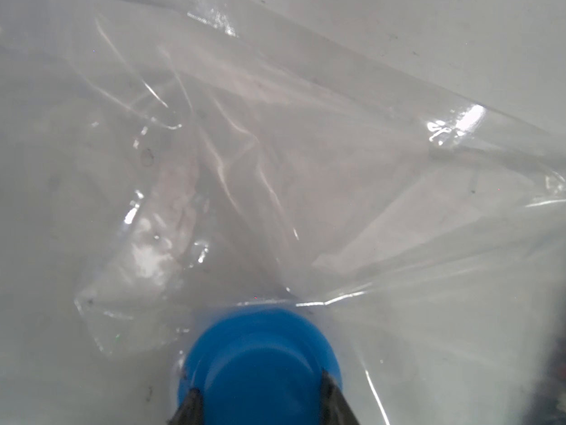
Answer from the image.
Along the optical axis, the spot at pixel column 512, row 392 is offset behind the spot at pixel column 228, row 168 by two centimetres.
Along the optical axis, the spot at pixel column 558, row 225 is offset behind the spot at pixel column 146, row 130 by four centimetres.
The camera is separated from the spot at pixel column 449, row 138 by twelve centimetres.
